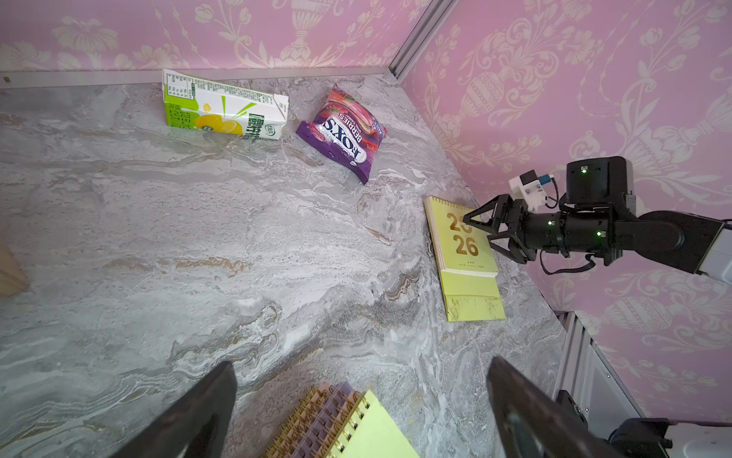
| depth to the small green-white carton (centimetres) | 29.9 |
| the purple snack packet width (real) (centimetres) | 11.1 |
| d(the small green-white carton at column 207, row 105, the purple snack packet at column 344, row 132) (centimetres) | 18.7 |
